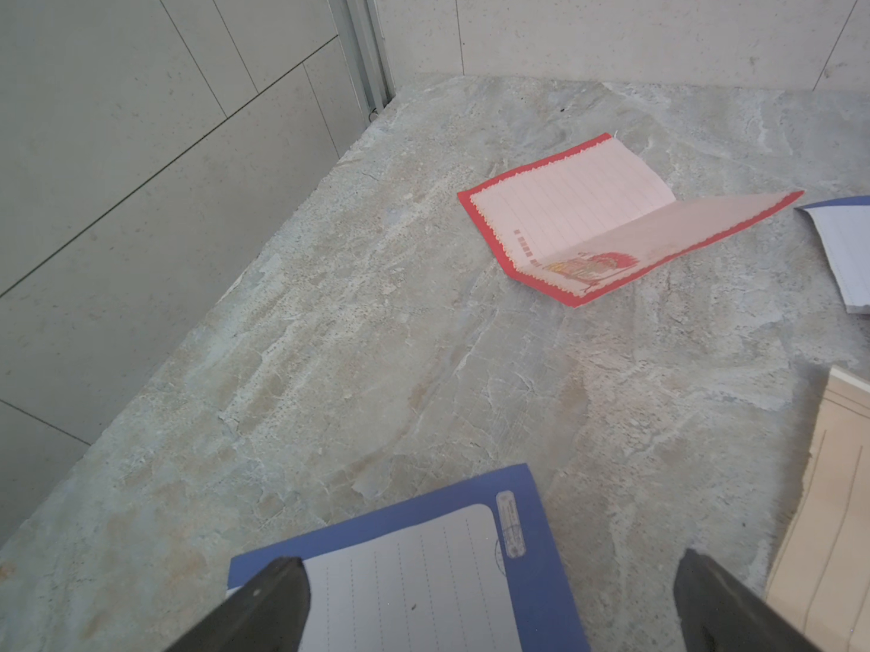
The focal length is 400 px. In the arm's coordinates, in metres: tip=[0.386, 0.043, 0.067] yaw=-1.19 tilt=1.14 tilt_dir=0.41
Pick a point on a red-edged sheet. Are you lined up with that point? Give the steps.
Red-edged sheet: at (569, 217)
Where the gripper would land if it went straight down: (505, 604)
Error right in the image: about 0.045 m
Error up in the image: about 0.194 m
Image right, in the arm's axes = (cos(yaw), sin(yaw)) = (cos(-1.19), sin(-1.19)) = (0.372, -0.928)
Image up, in the arm's axes = (-sin(yaw), cos(yaw)) = (0.928, 0.372)
Move = error right * image right + error up * image up = 0.045 * (0.372, -0.928) + 0.194 * (0.928, 0.372) = (0.197, 0.030) m
Target = tip + move = (0.386, 0.043) + (0.197, 0.030) = (0.583, 0.073) m
Distance to move = sqrt(0.197^2 + 0.030^2) = 0.199 m
Lined up (within 0.02 m)? 0.199 >= 0.02, so no
